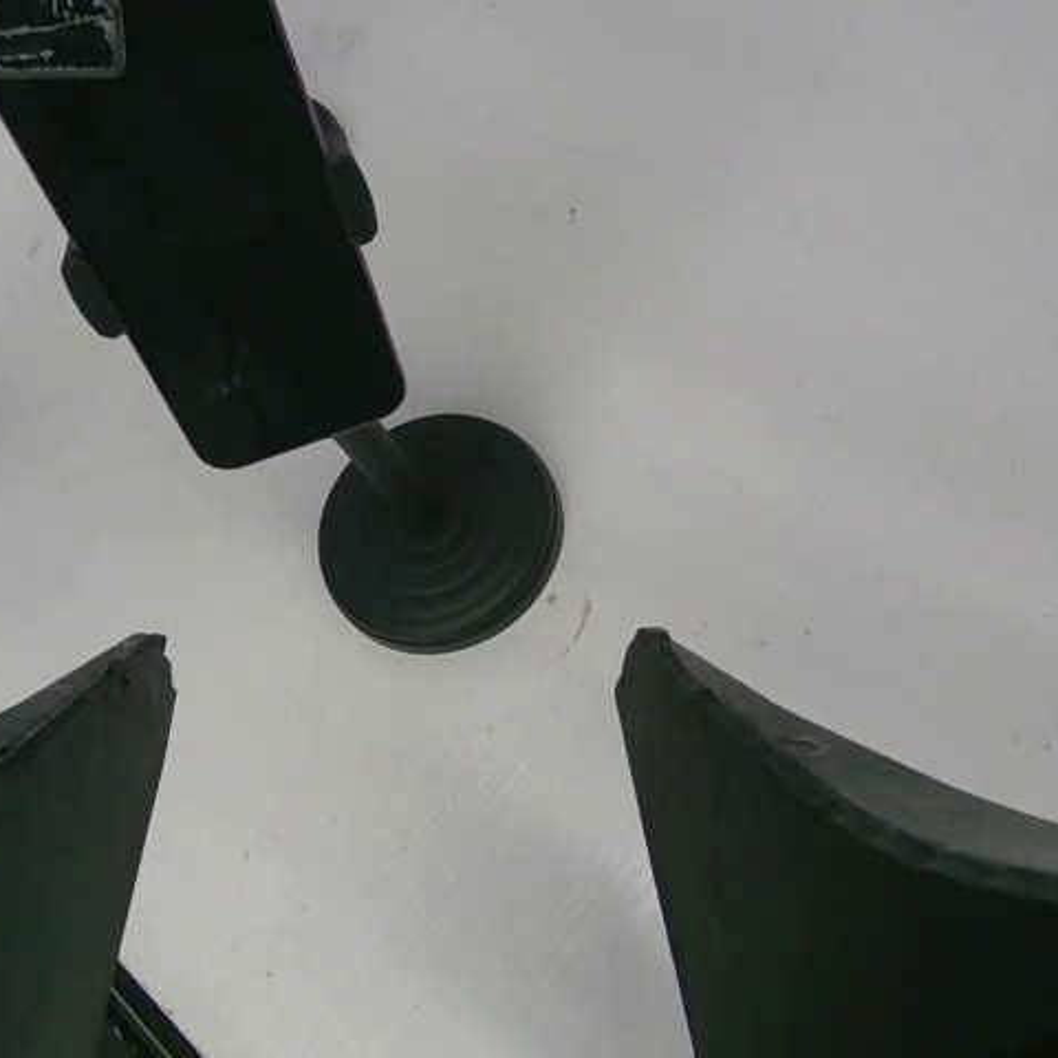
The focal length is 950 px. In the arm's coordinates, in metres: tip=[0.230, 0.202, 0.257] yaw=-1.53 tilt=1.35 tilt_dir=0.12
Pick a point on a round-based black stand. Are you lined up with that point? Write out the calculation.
Round-based black stand: pixel (444, 512)
Going straight down, the gripper lands at: (637, 850)
Offset right in the picture ~ -0.065 m
Offset up in the picture ~ 0.143 m
Picture right, in the arm's axes = (cos(yaw), sin(yaw)) = (cos(-1.53), sin(-1.53)) = (0.041, -0.999)
Picture up, in the arm's axes = (-sin(yaw), cos(yaw)) = (0.999, 0.041)
Move = offset right * picture right + offset up * picture up = -0.065 * (0.041, -0.999) + 0.143 * (0.999, 0.041) = (0.140, 0.071) m
New position = tip + move = (0.230, 0.202) + (0.140, 0.071) = (0.370, 0.273) m
Distance to move = sqrt(0.140**2 + 0.071**2) = 0.157 m
Lined up (within 0.02 m)? 0.157 >= 0.02, so no
